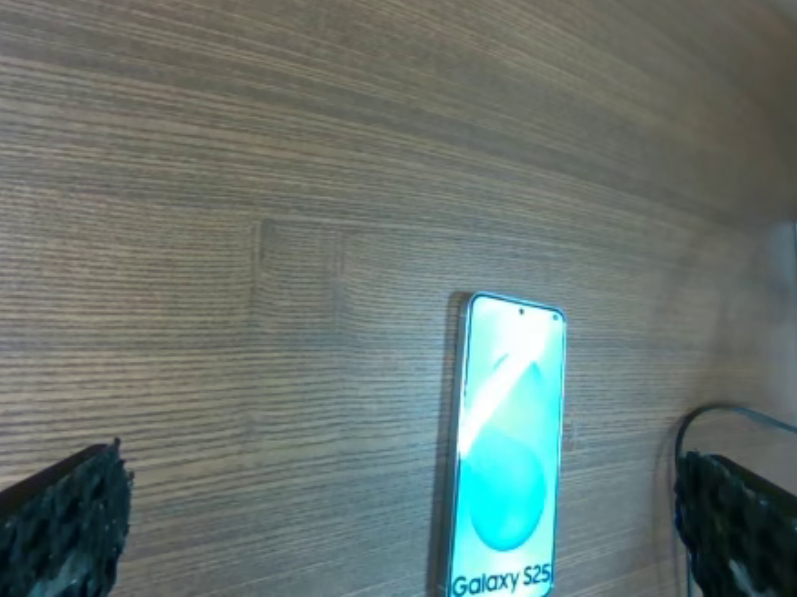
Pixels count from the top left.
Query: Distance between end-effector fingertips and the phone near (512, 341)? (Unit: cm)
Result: 20.3 cm
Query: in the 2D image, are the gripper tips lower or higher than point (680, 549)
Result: higher
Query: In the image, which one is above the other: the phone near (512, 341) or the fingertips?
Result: the phone near (512, 341)
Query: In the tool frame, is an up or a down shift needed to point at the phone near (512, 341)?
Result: down
